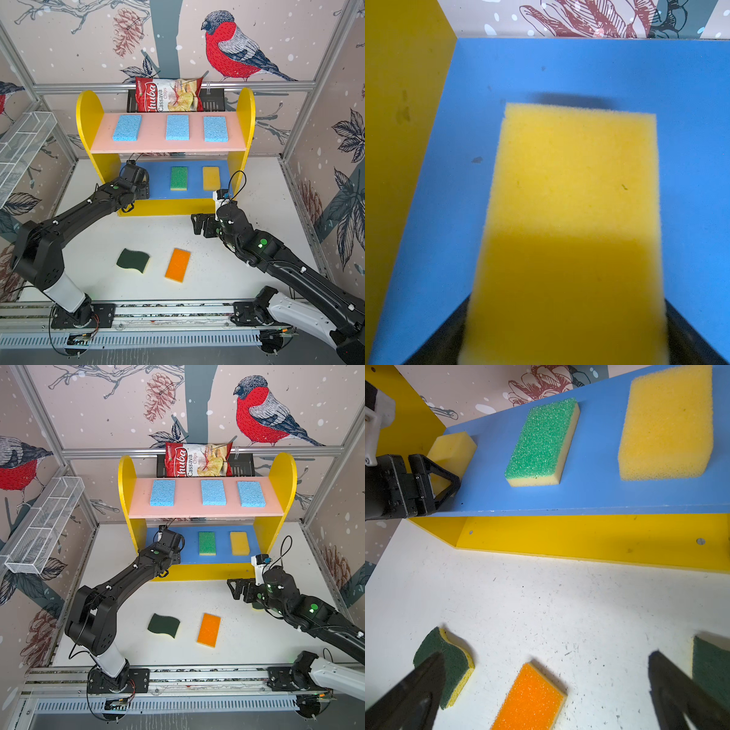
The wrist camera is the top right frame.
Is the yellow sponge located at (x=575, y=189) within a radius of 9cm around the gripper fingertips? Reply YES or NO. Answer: YES
